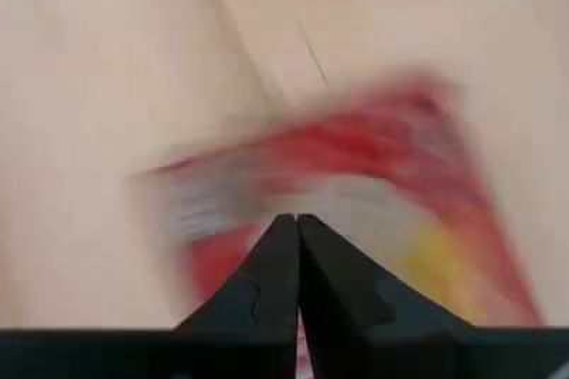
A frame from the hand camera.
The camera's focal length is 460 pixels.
- How far in front of the tool tip does the red popcorn packet at x=365, y=166 sit along the gripper's pointing direction, ignoring sideways offset?
1) 2 centimeters
2) 4 centimeters
- 2
- Which way to the red popcorn packet at x=365, y=166 from the tool tip, left or right?
1) left
2) right
- 2
